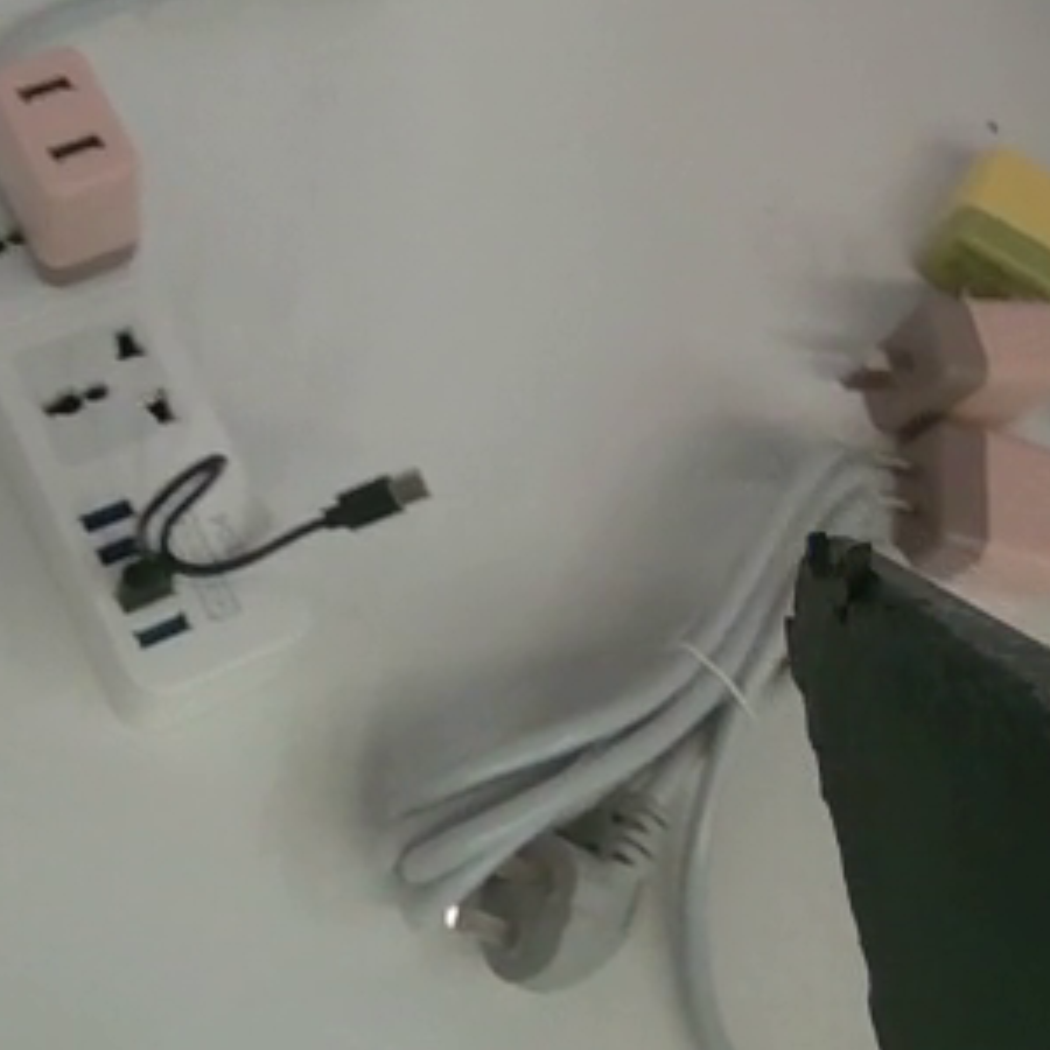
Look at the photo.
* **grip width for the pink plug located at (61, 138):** 35 millimeters
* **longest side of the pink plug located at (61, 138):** 55 millimeters
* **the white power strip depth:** 378 millimeters
